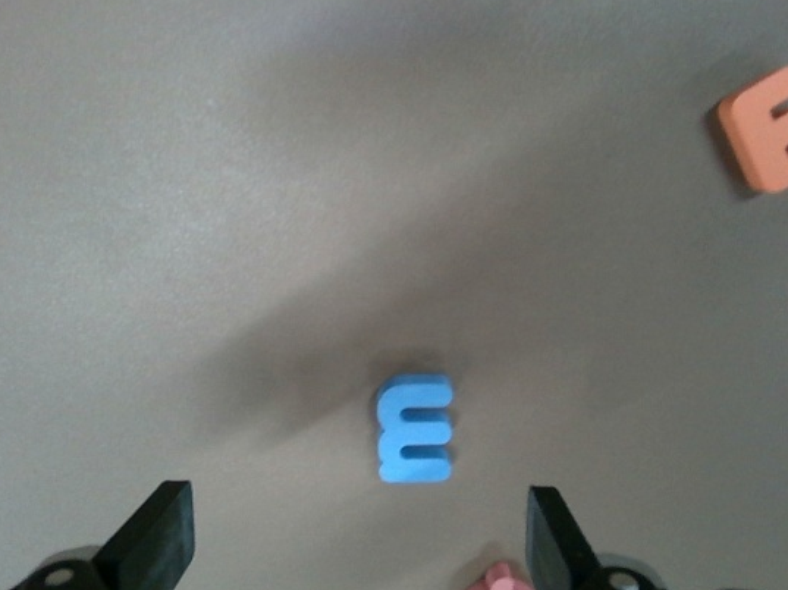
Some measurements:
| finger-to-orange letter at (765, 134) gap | 15.9 centimetres |
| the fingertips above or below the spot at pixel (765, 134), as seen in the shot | below |
